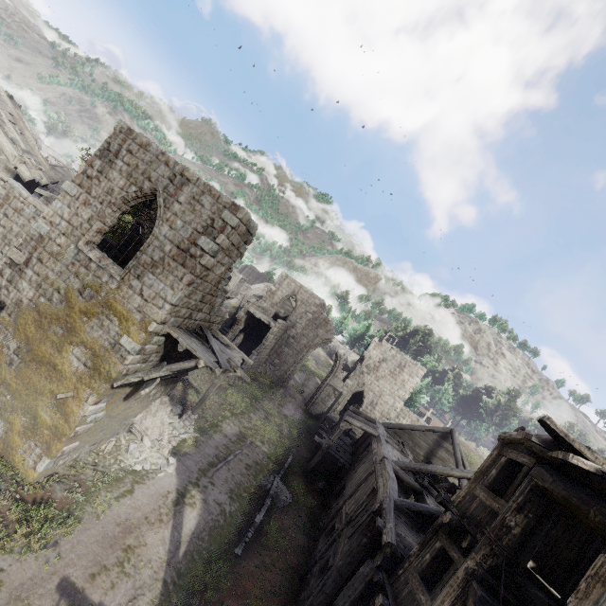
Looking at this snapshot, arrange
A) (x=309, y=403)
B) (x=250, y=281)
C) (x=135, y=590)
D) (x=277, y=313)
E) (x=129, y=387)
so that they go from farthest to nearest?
1. (x=250, y=281)
2. (x=277, y=313)
3. (x=309, y=403)
4. (x=129, y=387)
5. (x=135, y=590)

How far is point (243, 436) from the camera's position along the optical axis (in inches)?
801

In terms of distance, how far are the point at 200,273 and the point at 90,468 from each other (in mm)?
8598

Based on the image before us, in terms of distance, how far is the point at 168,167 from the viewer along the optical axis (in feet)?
35.4

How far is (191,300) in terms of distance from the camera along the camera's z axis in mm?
11234

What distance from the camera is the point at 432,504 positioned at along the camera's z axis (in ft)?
46.0

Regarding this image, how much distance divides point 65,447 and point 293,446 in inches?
653

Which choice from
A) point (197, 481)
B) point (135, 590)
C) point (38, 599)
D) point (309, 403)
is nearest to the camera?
point (38, 599)

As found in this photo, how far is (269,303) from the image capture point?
34.8m

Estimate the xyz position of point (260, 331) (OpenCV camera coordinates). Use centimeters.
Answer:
(-477, 327, 3431)

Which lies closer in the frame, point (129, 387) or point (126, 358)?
point (126, 358)

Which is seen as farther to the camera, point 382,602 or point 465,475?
point 465,475

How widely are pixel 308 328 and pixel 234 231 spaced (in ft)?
79.6

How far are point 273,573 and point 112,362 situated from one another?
36.0 feet

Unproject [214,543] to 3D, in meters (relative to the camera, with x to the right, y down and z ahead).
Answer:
(-3.52, 9.56, 12.06)

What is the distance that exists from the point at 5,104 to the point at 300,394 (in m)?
33.4

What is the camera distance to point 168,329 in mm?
10742

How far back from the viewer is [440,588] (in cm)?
697

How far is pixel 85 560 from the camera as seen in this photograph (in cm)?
883

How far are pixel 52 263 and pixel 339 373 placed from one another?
27206 millimetres

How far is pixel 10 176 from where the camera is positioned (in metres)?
17.0

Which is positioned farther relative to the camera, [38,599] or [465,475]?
[465,475]

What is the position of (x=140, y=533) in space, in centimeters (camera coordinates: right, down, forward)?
(-563, 800, 1051)
